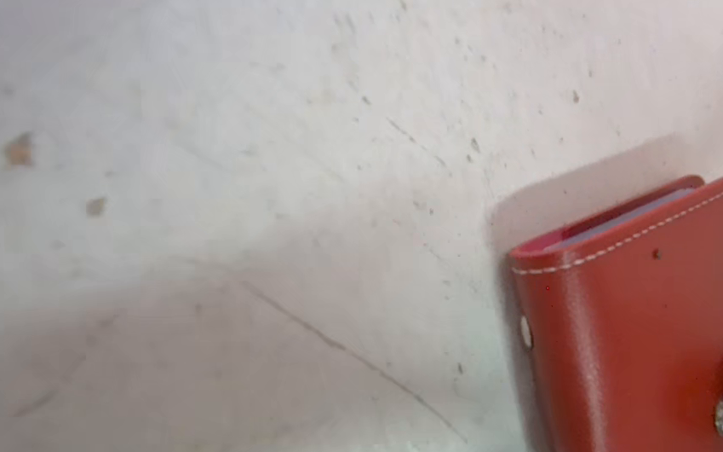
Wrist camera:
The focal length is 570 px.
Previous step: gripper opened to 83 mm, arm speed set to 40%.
Q: How far is the surface at <406, 387> from where the picture was taken (millimeters)? Leave out the unit.
A: 105
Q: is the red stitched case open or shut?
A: It looks folded shut.
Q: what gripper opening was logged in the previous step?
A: 83 mm
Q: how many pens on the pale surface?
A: None visible
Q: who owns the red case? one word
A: Unknown
